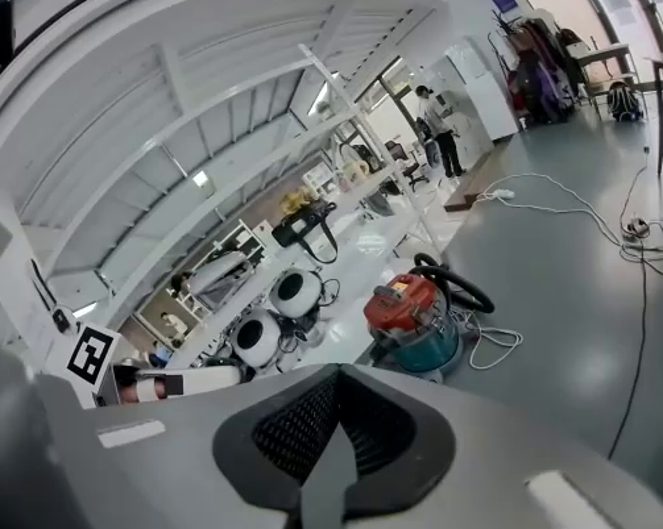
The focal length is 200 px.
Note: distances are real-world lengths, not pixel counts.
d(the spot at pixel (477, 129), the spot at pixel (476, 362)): 368 centimetres
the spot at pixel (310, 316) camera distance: 107 centimetres
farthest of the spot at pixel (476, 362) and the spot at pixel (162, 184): The spot at pixel (162, 184)
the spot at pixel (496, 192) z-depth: 133 centimetres
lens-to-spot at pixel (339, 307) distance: 107 centimetres
